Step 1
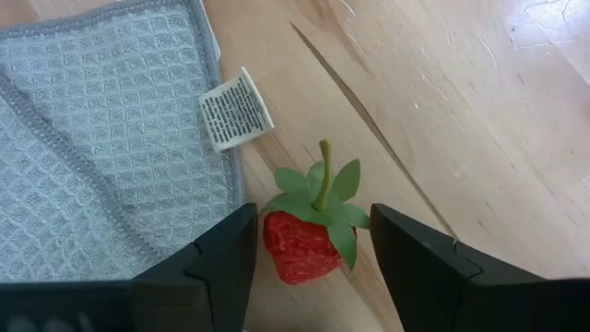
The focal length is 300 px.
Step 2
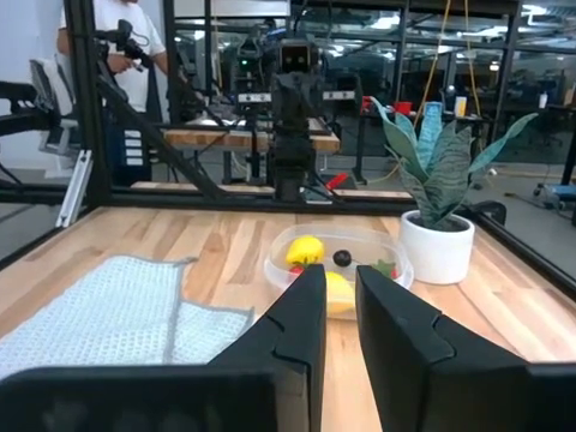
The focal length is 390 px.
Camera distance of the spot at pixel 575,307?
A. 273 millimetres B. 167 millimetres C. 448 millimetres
C.
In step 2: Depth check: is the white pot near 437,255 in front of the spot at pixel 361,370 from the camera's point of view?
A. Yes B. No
B.
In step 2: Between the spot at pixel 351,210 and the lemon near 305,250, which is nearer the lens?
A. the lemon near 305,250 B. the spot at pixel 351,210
A.
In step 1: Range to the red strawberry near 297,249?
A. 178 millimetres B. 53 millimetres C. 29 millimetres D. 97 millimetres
D.
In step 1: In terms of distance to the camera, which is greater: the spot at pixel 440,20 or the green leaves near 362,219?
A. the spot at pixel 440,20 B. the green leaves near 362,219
A.
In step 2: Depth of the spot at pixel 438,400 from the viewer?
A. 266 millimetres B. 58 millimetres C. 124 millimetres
B.
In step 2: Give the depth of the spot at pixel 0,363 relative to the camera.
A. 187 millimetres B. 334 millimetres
B.
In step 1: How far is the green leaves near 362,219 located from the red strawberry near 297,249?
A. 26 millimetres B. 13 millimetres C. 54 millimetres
A.
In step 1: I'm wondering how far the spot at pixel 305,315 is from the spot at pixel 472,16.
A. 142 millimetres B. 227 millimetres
A.
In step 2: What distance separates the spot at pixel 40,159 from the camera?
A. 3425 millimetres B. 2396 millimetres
A.
